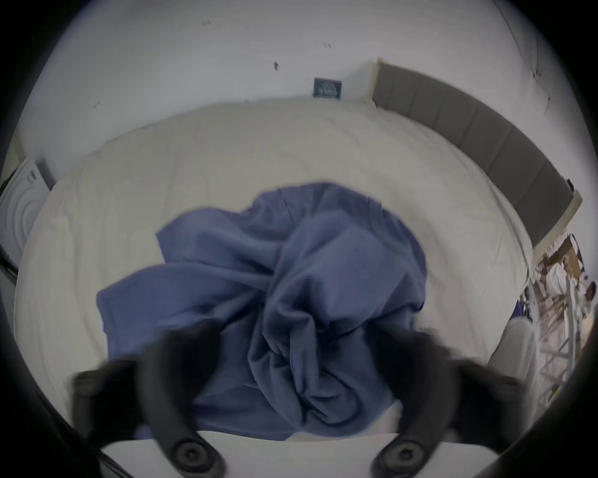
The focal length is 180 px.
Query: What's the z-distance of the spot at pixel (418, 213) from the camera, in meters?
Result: About 0.265 m.
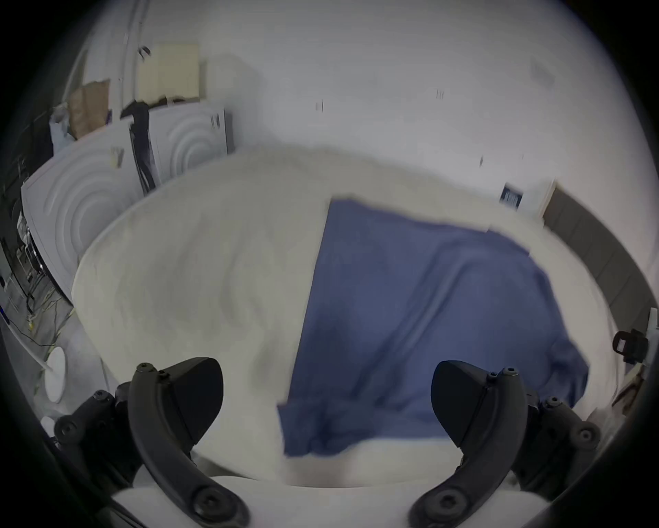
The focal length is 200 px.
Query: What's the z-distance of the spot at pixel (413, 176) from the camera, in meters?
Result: About 0.792 m.
